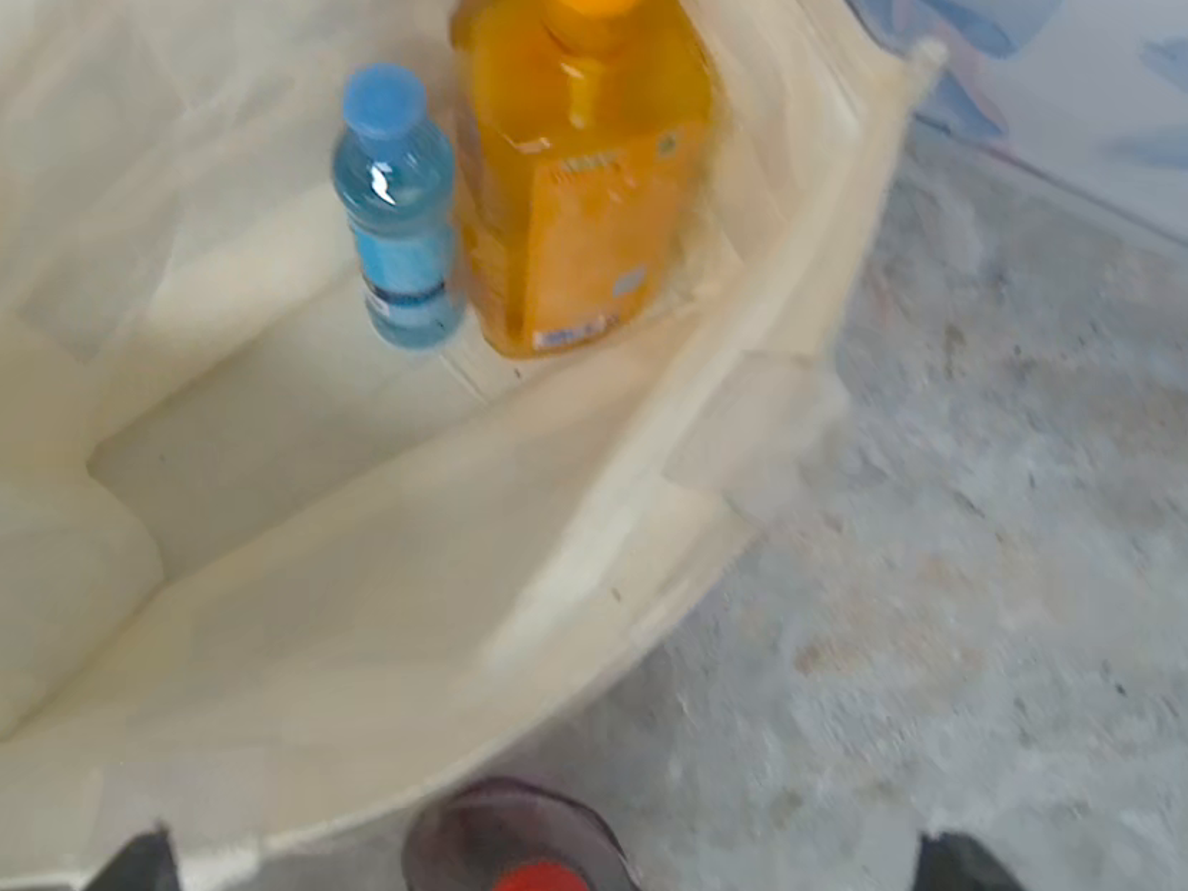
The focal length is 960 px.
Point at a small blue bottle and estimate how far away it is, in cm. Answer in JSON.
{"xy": [395, 168], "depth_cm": 37.6}
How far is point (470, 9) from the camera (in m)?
0.354
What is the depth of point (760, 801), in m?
0.428
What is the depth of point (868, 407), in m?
0.503
